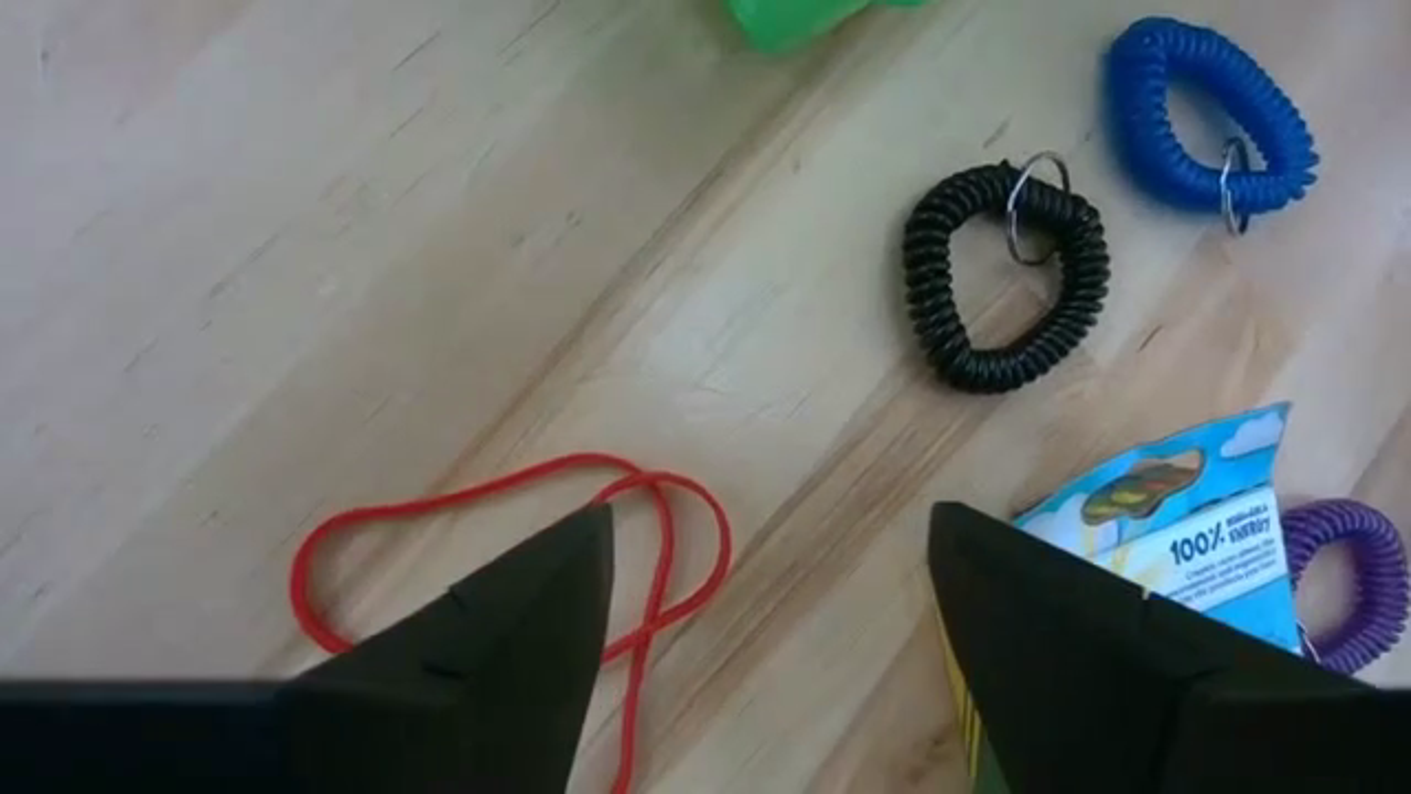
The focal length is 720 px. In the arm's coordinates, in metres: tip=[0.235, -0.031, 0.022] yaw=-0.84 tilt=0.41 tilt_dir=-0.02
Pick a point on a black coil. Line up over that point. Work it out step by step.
Black coil: pixel (993, 371)
Going straight down, the gripper lands at: (710, 488)
Gap right in the image ≈ 0.060 m
Gap up in the image ≈ 0.023 m
Image right, in the arm's axes = (cos(yaw), sin(yaw)) = (cos(-0.84), sin(-0.84)) = (0.667, -0.745)
Image up, in the arm's axes = (-sin(yaw), cos(yaw)) = (0.745, 0.667)
Move = gap right × image right + gap up × image up = 0.060 × (0.667, -0.745) + 0.023 × (0.745, 0.667) = (0.057, -0.029) m
Goal = tip + move = (0.235, -0.031) + (0.057, -0.029) = (0.292, -0.060) m
Length of the move = √(0.057² + (-0.029)²) = 0.064 m
Already lined up (within 0.02 m)? 0.064 ≥ 0.02, so no
